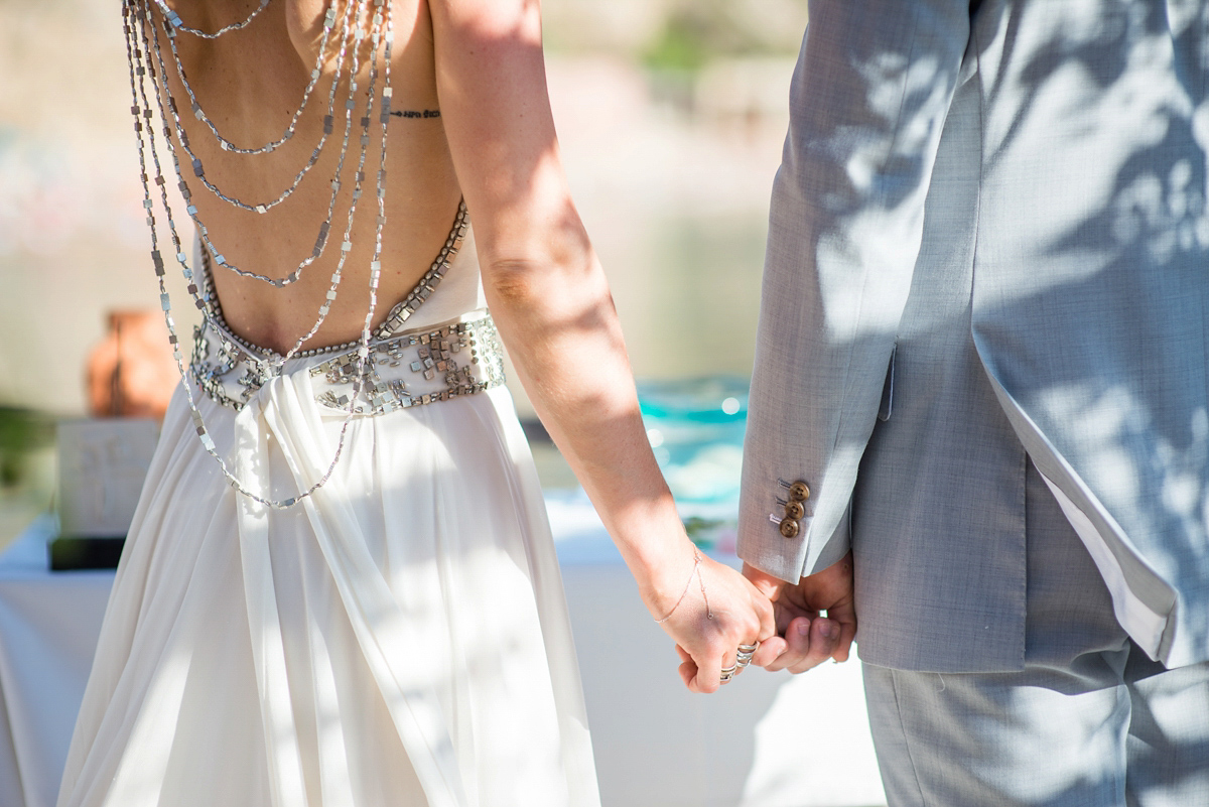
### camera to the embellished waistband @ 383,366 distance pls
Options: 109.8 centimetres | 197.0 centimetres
109.8 centimetres

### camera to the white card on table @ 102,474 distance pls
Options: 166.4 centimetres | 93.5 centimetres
166.4 centimetres

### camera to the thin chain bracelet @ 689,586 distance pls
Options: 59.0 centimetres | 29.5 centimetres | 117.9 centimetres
117.9 centimetres

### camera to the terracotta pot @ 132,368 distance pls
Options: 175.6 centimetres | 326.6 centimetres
175.6 centimetres

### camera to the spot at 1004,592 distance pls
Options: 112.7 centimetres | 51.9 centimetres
112.7 centimetres

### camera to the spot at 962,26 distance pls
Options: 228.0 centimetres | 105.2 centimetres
105.2 centimetres

